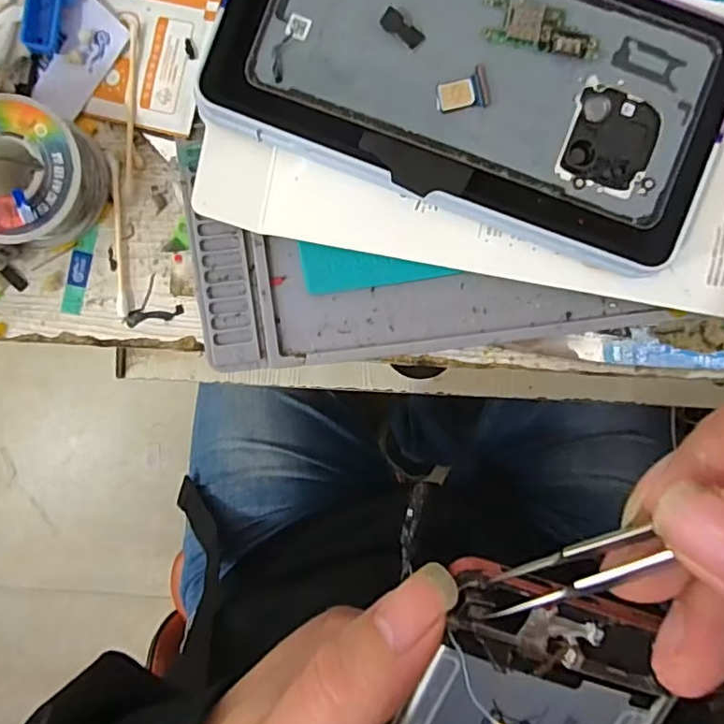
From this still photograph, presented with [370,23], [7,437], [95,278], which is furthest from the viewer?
[7,437]

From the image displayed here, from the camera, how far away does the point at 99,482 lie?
0.986 meters

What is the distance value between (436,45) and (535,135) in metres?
0.049

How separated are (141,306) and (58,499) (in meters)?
0.904

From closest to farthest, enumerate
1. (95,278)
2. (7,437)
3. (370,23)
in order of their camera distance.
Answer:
(370,23)
(95,278)
(7,437)

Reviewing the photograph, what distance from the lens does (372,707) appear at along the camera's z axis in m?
0.139

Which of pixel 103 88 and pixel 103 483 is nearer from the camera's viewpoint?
pixel 103 88

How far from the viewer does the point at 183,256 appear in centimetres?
23.4

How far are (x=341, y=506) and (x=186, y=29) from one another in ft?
1.263

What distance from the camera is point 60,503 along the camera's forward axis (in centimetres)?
98.1

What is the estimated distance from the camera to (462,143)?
0.207 meters

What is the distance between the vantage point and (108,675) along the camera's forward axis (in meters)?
0.222

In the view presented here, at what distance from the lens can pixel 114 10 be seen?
0.706ft

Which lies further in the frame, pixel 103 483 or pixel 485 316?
pixel 103 483

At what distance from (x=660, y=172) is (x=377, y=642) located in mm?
188

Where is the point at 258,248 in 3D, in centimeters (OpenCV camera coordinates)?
(-4.3, -4.7, 22.6)

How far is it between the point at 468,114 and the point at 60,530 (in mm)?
1040

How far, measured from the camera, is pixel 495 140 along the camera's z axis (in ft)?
0.683

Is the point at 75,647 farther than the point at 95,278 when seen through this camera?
Yes

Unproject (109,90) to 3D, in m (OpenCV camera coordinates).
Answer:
(-0.105, -0.113, 0.220)

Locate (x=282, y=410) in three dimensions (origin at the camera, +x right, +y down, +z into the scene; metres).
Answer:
(-0.071, 0.041, 0.500)

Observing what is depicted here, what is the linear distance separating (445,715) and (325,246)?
6.24 inches

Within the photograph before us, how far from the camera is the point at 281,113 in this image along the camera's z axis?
0.203 metres
